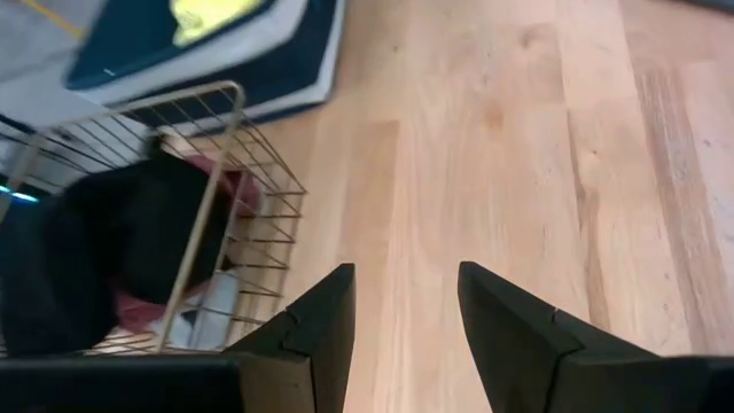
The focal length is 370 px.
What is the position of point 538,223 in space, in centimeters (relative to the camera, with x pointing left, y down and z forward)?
(-11.9, 0.9, 26.2)

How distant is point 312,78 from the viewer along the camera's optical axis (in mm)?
359

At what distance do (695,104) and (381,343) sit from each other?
10.76 inches

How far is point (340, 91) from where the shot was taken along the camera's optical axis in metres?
0.405

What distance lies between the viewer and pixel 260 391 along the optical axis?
1.56 inches

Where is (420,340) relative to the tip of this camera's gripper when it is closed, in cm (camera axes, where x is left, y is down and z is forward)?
(-2.6, 7.3, 15.3)

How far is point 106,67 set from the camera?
432 millimetres

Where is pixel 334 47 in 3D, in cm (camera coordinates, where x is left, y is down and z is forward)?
(3.7, -16.8, 38.3)

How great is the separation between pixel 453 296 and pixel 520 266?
0.165ft

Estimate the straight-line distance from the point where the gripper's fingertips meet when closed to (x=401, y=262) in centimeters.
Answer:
18.5

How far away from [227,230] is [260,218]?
0.067m

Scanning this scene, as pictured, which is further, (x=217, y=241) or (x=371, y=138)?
(x=371, y=138)

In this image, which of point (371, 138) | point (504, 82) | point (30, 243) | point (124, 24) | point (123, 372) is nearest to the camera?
point (123, 372)

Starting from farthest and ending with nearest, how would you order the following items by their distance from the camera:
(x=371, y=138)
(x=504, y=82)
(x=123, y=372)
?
(x=371, y=138)
(x=504, y=82)
(x=123, y=372)

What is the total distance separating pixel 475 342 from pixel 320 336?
0.150 ft

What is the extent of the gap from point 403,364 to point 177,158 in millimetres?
259

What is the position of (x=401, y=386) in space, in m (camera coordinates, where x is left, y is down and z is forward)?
(-0.022, 0.121, 0.255)

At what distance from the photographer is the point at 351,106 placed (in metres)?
0.388

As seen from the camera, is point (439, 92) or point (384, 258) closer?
point (384, 258)

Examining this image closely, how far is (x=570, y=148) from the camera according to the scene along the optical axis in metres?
0.273

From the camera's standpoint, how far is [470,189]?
0.294m

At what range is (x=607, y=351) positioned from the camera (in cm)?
5.8

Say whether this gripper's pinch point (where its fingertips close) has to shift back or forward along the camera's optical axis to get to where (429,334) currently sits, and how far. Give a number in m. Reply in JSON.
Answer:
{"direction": "forward", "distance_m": 0.152}

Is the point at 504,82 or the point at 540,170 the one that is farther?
the point at 504,82

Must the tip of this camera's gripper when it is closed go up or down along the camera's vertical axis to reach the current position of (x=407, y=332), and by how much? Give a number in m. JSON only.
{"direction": "down", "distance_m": 0.069}

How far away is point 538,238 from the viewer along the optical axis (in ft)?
0.845

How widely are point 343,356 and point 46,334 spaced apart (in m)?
0.291
